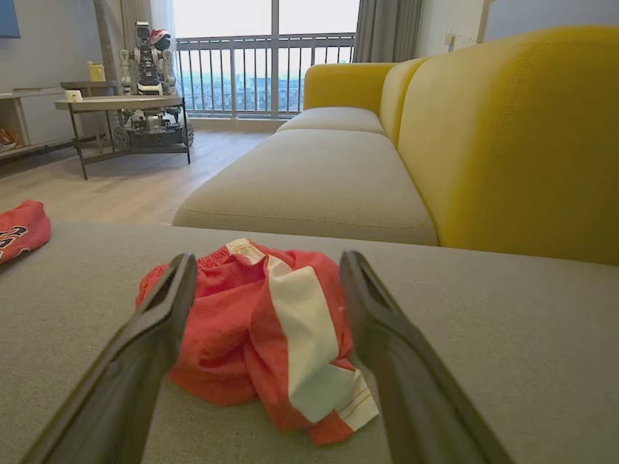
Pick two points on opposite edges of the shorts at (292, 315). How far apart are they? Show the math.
True size ≈ 12.0 cm
Edge pixels: (268, 415), (308, 251)
Size in pixels = sqrt((308 - 268)^2 + (415 - 251)^2) = 169 px
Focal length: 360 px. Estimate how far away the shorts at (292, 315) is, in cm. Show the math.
Depth = focal length * true size / size in pixels = 360 * 12.0 / 169 = 25.6 cm
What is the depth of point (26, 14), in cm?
270.7
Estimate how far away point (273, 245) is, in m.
0.503
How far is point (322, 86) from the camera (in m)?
2.895
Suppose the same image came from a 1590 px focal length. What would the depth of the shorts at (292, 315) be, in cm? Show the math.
Depth = focal length * true size / size in pixels = 1590 * 12.0 / 169 = 112.9 cm
